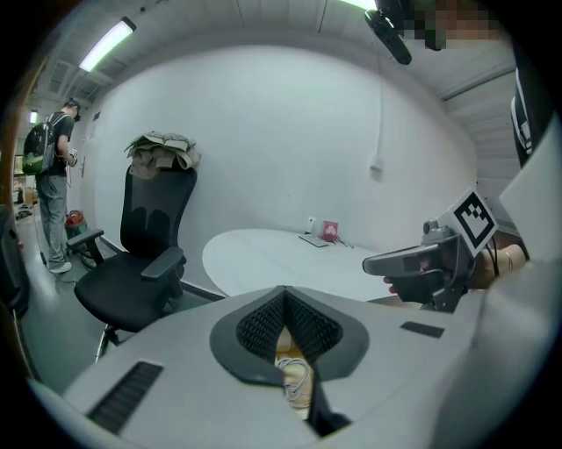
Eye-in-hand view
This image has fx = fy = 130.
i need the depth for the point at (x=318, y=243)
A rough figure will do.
27 inches
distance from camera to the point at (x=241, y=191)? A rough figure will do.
30 inches
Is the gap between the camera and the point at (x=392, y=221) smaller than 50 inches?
Yes
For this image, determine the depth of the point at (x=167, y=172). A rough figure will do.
22 inches
